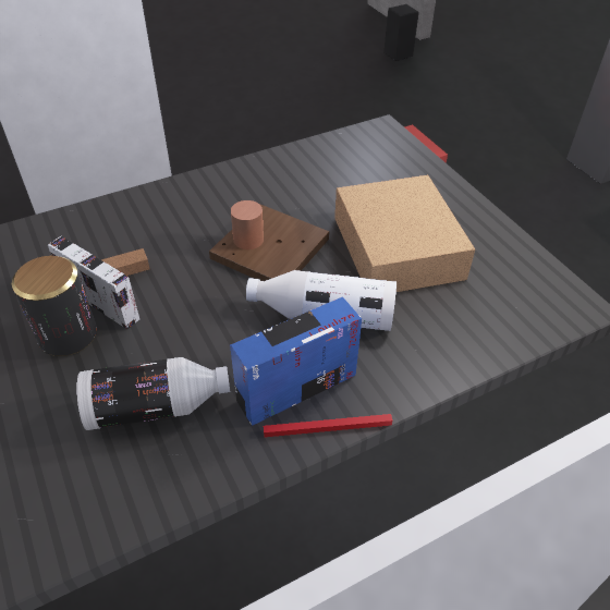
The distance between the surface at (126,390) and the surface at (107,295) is 164 millimeters.
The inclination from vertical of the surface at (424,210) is 90 deg.
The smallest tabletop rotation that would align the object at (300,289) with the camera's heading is 82 deg.
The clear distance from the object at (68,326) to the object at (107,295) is 16 millimeters.
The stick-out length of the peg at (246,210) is 54 millimeters.
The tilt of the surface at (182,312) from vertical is 90 deg.
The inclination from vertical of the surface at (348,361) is 0 deg.
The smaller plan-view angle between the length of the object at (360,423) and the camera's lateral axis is 7 deg.
